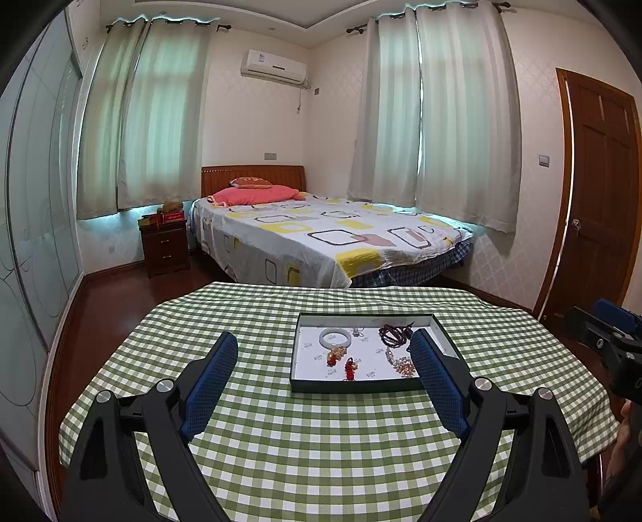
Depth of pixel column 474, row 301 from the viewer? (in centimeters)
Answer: around 73.2cm
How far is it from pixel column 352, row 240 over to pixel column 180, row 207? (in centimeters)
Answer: around 178.7cm
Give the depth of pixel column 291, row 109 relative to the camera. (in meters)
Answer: around 2.684m
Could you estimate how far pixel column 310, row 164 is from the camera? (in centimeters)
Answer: around 296.2cm
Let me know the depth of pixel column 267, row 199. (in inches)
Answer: around 88.3in
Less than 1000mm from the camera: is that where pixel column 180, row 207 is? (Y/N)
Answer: N
